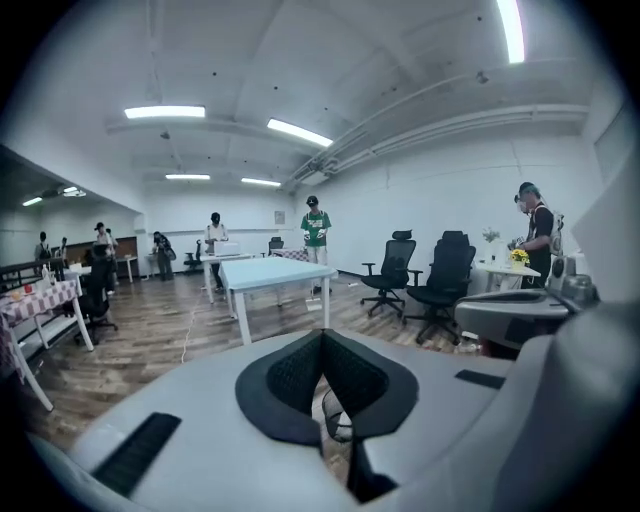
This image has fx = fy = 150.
Q1. From where this photo was taken, how far away is the spot at pixel 356,143?
A1. 312 centimeters

Q2. Could you work out the distance between the spot at pixel 453,302 and the spot at pixel 398,287?
A2. 78 centimeters

Q3. The spot at pixel 222,291 or the spot at pixel 270,250, which one's closer?
A3. The spot at pixel 222,291

Q4. Judge whether the spot at pixel 338,201 lies more than 190 centimeters away from the camera.
A4. Yes

Q5. What's the camera depth reading for the spot at pixel 398,287?
A5. 182 centimeters

Q6. dist the spot at pixel 356,143 to the spot at pixel 270,250?
A6. 371 centimeters

Q7. So how far away from us is the spot at pixel 429,194 in this picture?
A7. 228 centimeters

Q8. Estimate the true distance between the spot at pixel 429,194 and the spot at pixel 222,291.
A8. 440 centimeters

